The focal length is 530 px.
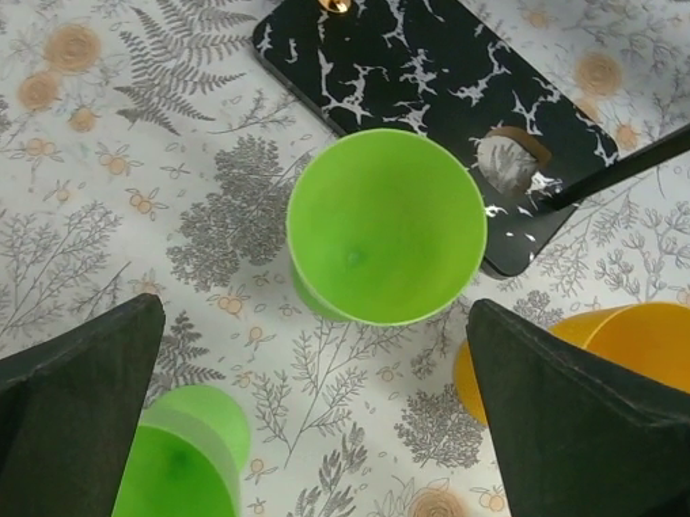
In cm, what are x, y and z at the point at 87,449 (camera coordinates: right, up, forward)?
(-5.0, -3.7, 10.1)

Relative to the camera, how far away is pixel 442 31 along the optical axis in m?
0.395

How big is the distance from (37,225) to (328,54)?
0.241 m

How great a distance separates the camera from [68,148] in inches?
14.53

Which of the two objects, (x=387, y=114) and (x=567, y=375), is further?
(x=387, y=114)

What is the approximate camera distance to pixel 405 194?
0.257 meters

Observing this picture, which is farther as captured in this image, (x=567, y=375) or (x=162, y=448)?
(x=162, y=448)

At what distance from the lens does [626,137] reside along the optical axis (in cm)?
42.3

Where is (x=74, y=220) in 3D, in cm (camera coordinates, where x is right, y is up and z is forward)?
(-19.2, 2.7, 36.3)

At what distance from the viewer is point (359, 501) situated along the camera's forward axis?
36.1 centimetres

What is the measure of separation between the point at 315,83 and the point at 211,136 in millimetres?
86

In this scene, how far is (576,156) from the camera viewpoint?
0.394 m

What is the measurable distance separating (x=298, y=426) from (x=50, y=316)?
185mm

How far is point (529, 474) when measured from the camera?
0.352 ft

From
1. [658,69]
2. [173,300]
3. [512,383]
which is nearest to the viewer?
[512,383]

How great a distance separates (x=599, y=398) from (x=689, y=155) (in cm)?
43.1

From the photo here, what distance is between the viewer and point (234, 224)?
1.234ft

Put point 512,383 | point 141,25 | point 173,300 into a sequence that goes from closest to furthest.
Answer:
point 512,383, point 173,300, point 141,25

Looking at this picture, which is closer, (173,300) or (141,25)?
(173,300)

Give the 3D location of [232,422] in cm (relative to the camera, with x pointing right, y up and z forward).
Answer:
(-7.6, -11.0, 35.5)

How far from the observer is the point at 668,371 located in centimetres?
25.9

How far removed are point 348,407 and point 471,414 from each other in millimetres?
87

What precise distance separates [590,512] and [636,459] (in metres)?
0.017
